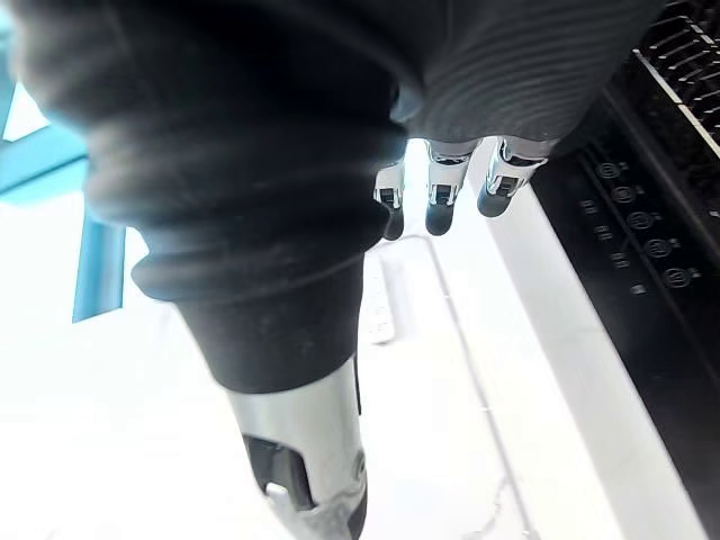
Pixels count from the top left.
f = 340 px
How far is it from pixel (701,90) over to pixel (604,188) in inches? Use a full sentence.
Pixel (701,90) and pixel (604,188) sit about 6.5 in from each other.
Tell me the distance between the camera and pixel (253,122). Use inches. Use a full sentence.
Measured from the camera, pixel (253,122) is 1.7 in away.
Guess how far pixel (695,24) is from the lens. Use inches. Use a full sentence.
The image puts pixel (695,24) at a depth of 12.3 in.
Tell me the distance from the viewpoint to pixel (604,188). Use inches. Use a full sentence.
Pixel (604,188) is at a depth of 10.3 in.
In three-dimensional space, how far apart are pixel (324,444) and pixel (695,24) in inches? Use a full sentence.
Measured point to point, pixel (324,444) and pixel (695,24) are 19.9 in apart.
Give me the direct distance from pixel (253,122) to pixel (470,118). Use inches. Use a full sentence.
distance from pixel (253,122) to pixel (470,118) is roughly 2.4 in
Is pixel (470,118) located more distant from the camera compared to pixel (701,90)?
Nope
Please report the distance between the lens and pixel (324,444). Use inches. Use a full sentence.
The scene depth at pixel (324,444) is 2.7 in.
